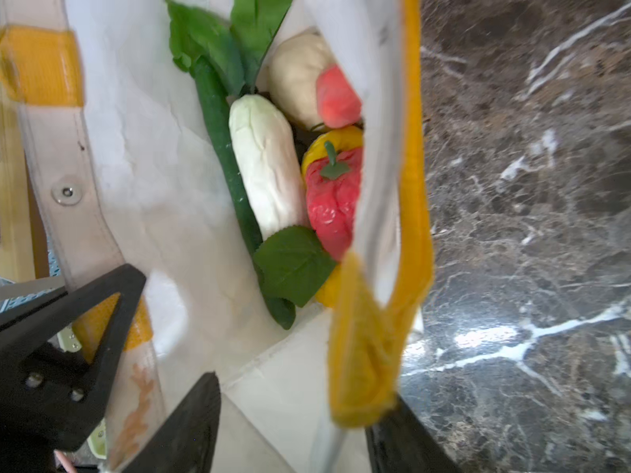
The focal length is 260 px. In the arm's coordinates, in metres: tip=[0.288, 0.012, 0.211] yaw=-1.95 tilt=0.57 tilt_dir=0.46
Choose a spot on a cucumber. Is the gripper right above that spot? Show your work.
Cucumber: pixel (211, 91)
Where the gripper would land: (372, 267)
Error right in the picture ≈ -0.112 m
Error up in the picture ≈ 0.145 m
Picture right, in the arm's axes = (cos(yaw), sin(yaw)) = (cos(-1.95), sin(-1.95)) = (-0.370, -0.929)
Picture up, in the arm's axes = (-sin(yaw), cos(yaw)) = (0.929, -0.370)
Move = error right * picture right + error up * picture up = -0.112 * (-0.370, -0.929) + 0.145 * (0.929, -0.370) = (0.176, 0.050) m
Goal = tip + move = (0.288, 0.012) + (0.176, 0.050) = (0.464, 0.062) m
Length of the move = sqrt(0.176^2 + 0.050^2) = 0.183 m
Lined up (within 0.02 m)? 0.183 >= 0.02, so no
